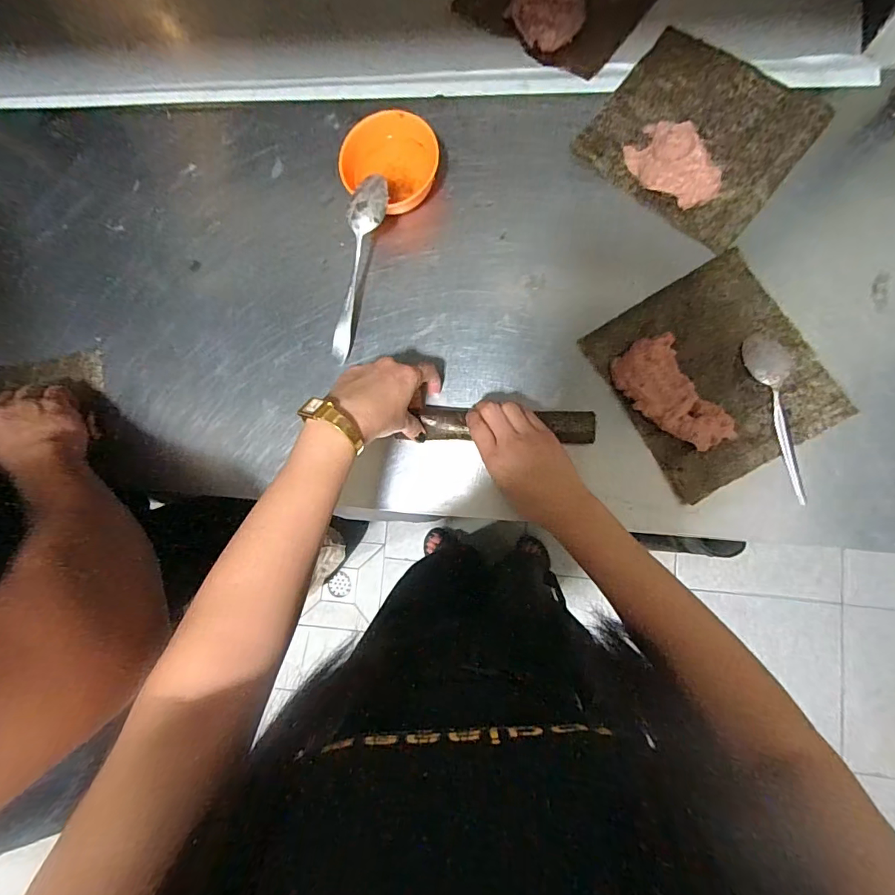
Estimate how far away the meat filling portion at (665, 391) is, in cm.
45.7
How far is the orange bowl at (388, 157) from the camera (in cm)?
50.1
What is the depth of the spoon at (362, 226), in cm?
49.6
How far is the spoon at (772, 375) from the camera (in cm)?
44.7
